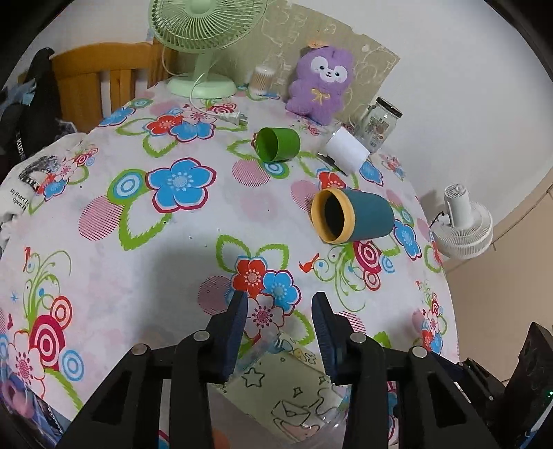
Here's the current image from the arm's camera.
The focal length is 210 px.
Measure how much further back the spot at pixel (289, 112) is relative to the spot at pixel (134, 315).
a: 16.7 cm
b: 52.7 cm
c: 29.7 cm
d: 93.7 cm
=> c: 29.7 cm
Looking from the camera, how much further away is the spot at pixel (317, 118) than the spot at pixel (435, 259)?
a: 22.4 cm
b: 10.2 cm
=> b: 10.2 cm
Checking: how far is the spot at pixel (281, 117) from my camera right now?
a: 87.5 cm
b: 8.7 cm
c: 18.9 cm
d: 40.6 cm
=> d: 40.6 cm
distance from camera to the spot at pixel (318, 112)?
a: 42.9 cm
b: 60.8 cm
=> a: 42.9 cm
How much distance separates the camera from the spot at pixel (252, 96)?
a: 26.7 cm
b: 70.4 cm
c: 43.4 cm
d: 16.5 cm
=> c: 43.4 cm
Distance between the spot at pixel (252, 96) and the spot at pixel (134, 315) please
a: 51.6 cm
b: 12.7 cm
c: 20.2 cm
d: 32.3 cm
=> a: 51.6 cm
